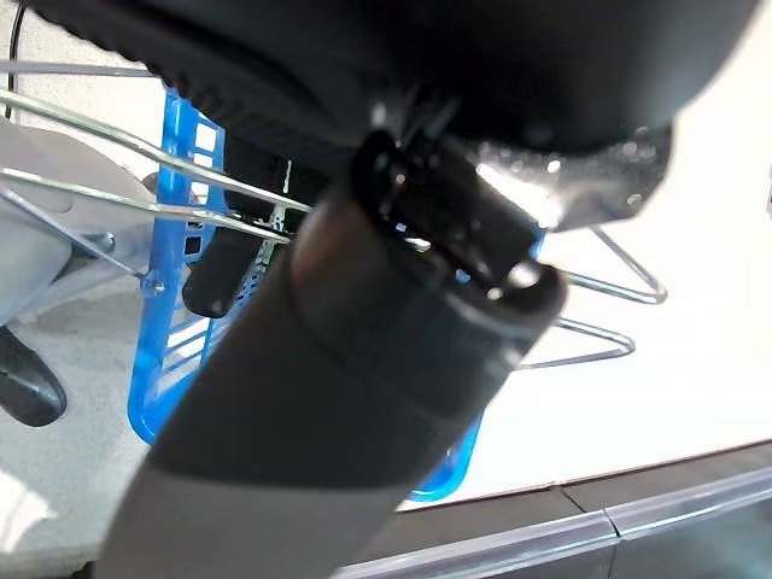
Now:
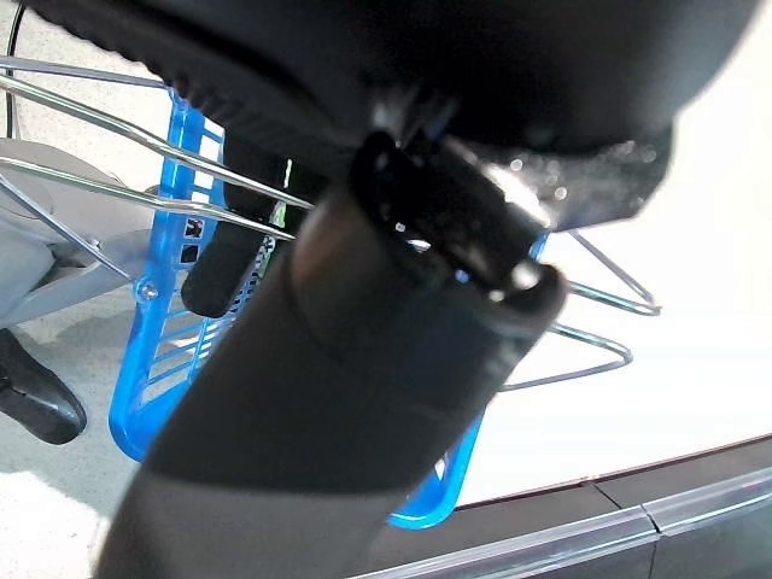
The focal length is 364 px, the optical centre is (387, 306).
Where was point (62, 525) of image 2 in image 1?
[33, 509]
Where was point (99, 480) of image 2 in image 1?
[76, 466]
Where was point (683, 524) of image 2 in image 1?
[641, 529]
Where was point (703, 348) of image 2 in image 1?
[668, 365]
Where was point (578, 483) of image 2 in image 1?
[546, 487]
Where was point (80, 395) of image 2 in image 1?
[62, 377]
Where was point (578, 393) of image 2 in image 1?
[551, 401]
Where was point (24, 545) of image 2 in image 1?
out of view
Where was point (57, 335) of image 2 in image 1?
[43, 316]
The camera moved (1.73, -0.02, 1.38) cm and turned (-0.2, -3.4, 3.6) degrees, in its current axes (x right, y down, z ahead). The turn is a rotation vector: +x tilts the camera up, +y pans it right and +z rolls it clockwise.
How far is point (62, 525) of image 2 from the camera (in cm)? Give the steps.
Same point in image 1: (33, 509)
Lens distortion: small
With the camera's turn undone = (33, 509) rotated by (0.2, 3.4, -3.6) degrees = (86, 517)
Disparity in x = 86 − 62 = 24 px
Pixels from centre = 86 − 387 = -301 px
Depth = (focal length × move right − pixels from centre × move ahead) ÷ disparity = (364 × 1.73 − (-301) × 1.38) ÷ 24 = (629.72 − (-415.38)) ÷ 24 = 1045.1 ÷ 24 = 43.5 cm
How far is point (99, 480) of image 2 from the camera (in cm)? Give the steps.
Same point in image 1: (76, 466)
Lens distortion: small
With the camera's turn undone = (76, 466) rotated by (0.2, 3.4, -3.6) degrees = (122, 475)
Disparity in x = 122 − 99 = 23 px
Pixels from centre = 122 − 387 = -265 px
Depth = (focal length × move right − pixels from centre × move ahead) ÷ disparity = (364 × 1.73 − (-265) × 1.38) ÷ 23 = (629.72 − (-365.7)) ÷ 23 = 995.42 ÷ 23 = 43.3 cm
